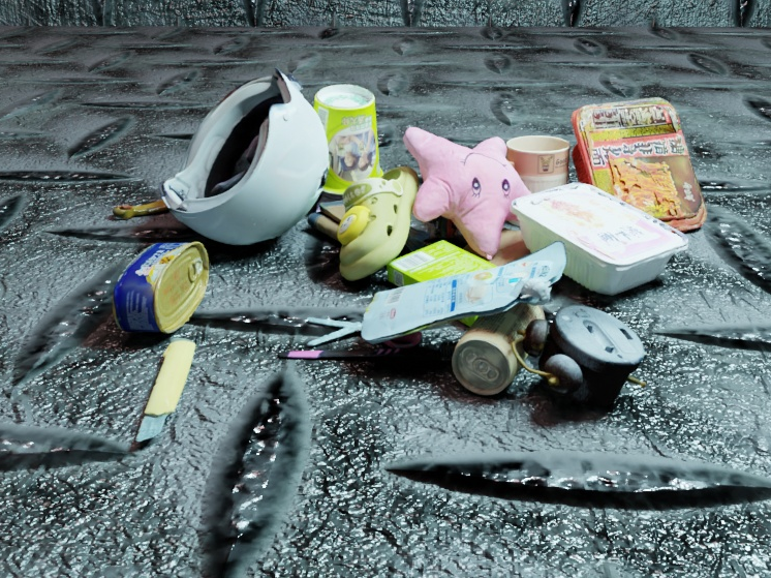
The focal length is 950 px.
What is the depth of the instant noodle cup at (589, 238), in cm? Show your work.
Edge pixels: (514, 199), (659, 275)
Actual size ≈ 18.7 cm
Size in pixels = √((659 − 514)² + (275 − 199)²) = 164 px
Depth = focal length × actual size ÷ size in pixels = 950 × 18.7 ÷ 164 = 108.3 cm
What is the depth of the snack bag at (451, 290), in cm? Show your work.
Edge pixels: (361, 326), (564, 268)
Actual size ≈ 19.8 cm
Size in pixels = √((564 − 361)² + (326 − 268)²) = 211 px
Depth = focal length × actual size ÷ size in pixels = 950 × 19.8 ÷ 211 = 89.1 cm
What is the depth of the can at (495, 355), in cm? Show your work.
Edge pixels: (521, 304), (479, 395)
Actual size ≈ 9.3 cm
Size in pixels = √((521 − 479)² + (395 − 304)²) = 100 px
Depth = focal length × actual size ÷ size in pixels = 950 × 9.3 ÷ 100 = 88.3 cm
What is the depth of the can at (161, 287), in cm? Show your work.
Edge pixels: (113, 289), (206, 288)
Actual size ≈ 9.6 cm
Size in pixels = √((206 − 113)² + (289 − 288)²) = 93 px
Depth = focal length × actual size ÷ size in pixels = 950 × 9.6 ÷ 93 = 98.1 cm
